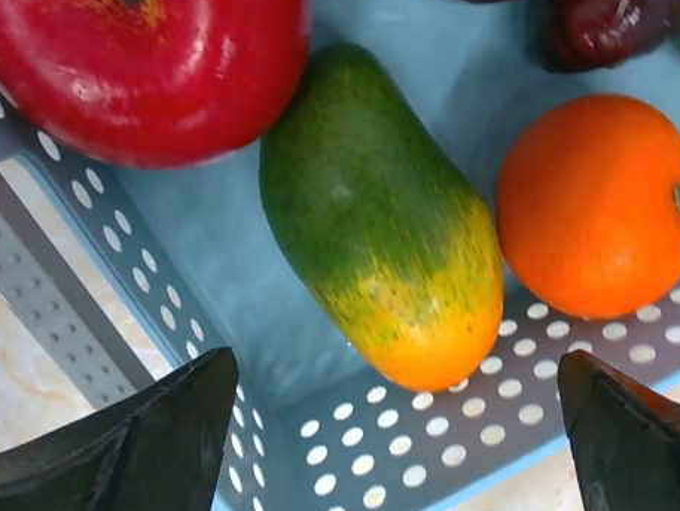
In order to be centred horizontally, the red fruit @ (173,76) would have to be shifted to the right.
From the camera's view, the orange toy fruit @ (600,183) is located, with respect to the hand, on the right.
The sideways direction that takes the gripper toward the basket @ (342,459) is left.
